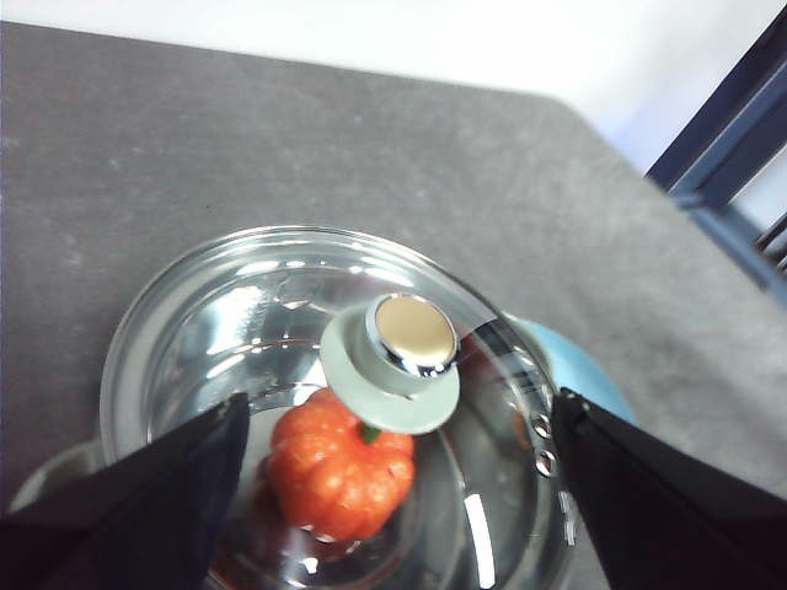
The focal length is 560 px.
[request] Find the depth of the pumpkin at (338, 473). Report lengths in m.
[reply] 0.285
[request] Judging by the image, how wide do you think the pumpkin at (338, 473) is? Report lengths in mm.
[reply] 76
